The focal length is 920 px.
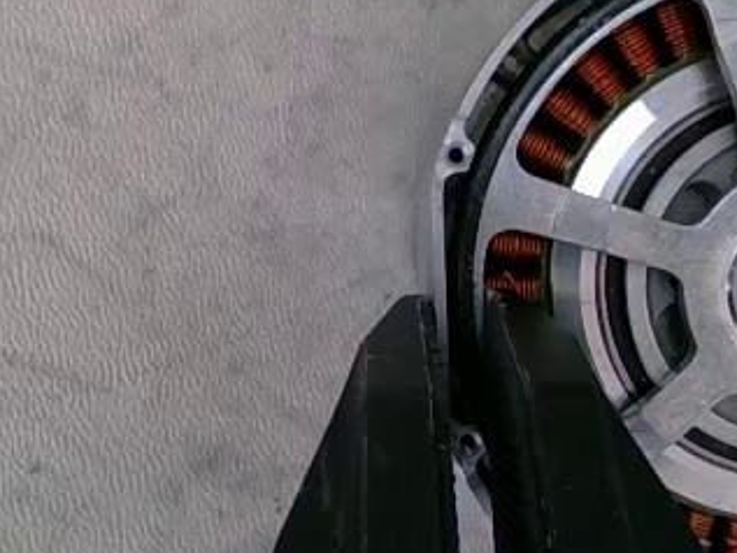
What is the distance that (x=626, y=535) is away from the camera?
0.067 meters

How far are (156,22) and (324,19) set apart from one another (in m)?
0.026

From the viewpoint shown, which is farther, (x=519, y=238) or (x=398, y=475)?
(x=519, y=238)

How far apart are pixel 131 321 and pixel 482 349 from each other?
57mm

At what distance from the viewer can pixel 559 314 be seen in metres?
0.102

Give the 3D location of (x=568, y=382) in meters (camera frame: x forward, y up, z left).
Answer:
(0.080, -0.009, -0.017)

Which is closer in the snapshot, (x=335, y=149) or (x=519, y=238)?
(x=519, y=238)

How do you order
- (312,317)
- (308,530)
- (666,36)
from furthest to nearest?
(312,317), (666,36), (308,530)

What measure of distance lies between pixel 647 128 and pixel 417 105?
48 mm

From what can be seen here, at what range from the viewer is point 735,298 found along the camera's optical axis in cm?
9.8

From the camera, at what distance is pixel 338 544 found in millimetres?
69

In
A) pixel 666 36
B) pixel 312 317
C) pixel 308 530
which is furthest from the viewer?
pixel 312 317

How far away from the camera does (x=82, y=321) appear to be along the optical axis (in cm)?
12.8

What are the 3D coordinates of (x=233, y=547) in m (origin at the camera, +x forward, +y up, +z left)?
(0.131, -0.038, 0.019)

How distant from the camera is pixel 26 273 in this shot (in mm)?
126

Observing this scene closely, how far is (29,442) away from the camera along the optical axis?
0.125 m

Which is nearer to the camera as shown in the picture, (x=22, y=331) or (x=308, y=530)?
(x=308, y=530)

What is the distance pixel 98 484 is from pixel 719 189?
89 mm

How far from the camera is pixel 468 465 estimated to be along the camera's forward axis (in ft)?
0.314

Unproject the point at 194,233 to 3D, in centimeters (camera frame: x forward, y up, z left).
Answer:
(13.2, 0.7, 2.5)

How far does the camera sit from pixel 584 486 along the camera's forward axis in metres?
0.070

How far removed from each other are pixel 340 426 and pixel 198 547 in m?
0.061
